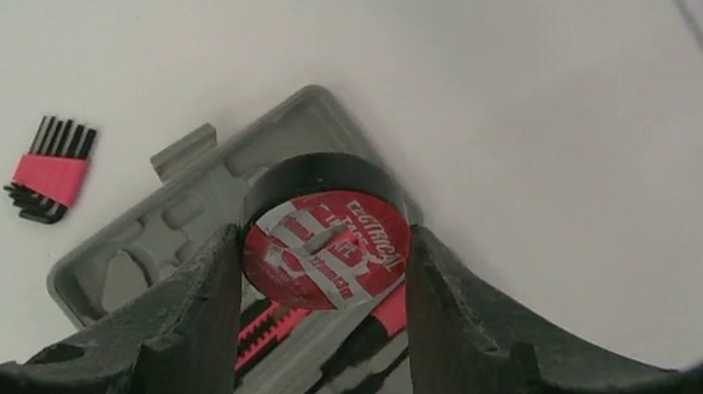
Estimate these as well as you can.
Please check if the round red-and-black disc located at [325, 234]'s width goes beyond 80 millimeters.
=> nope
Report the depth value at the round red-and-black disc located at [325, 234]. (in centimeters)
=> 13 centimeters
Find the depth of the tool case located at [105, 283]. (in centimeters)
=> 33 centimeters
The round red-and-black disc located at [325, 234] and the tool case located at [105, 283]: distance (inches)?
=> 9 inches
